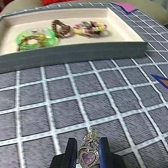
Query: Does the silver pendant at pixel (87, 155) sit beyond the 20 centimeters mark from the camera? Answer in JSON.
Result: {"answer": false}
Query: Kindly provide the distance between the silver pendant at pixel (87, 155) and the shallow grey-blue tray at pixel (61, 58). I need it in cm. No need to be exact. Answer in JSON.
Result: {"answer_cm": 17}
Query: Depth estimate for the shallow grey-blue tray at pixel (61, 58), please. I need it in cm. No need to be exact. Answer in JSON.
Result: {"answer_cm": 25}
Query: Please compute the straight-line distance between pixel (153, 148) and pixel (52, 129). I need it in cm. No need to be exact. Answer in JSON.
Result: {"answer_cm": 12}
